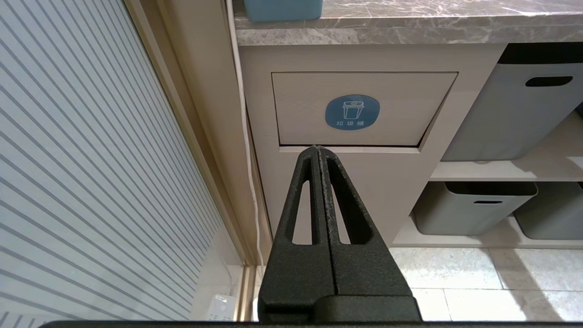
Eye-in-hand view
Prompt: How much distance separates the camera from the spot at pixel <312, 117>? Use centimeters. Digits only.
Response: 57.8

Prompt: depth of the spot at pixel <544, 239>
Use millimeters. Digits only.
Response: 1040

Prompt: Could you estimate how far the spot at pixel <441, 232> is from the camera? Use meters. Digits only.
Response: 1.045

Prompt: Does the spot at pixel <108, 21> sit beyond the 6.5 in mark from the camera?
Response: Yep.

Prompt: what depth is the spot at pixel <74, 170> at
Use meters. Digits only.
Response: 0.253

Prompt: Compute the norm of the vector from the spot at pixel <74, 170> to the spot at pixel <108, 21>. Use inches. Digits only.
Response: 5.6

